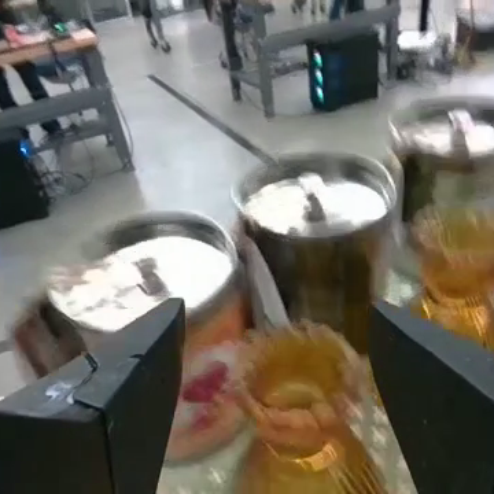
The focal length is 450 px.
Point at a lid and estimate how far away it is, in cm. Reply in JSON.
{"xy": [169, 260], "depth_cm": 19.0}
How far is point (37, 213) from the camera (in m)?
2.79
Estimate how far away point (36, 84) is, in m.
3.10
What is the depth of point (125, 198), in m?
2.82
